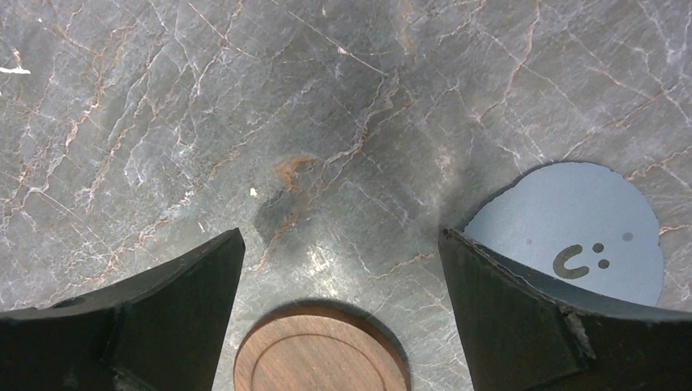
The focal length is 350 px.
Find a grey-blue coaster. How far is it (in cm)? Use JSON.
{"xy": [570, 223], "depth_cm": 14.4}
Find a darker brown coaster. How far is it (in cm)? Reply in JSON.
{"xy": [313, 348], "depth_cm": 16.8}
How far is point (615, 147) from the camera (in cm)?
13.5
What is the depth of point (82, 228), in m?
0.18
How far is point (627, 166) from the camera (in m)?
0.14
